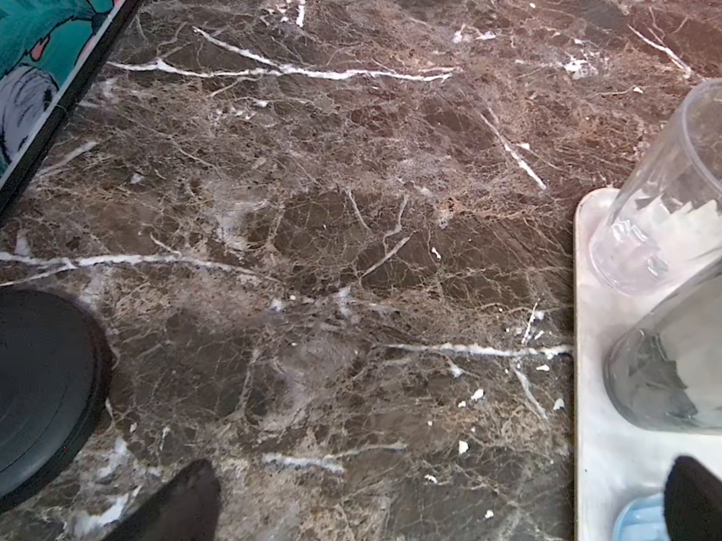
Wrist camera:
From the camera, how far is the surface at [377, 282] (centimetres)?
about 32.6 centimetres
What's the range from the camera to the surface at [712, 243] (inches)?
about 8.6 inches
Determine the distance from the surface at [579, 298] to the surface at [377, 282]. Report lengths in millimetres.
about 146 millimetres
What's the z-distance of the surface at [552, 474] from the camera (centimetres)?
about 27.9 centimetres
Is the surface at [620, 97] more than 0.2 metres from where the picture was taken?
yes
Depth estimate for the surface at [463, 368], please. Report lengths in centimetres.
about 30.4 centimetres
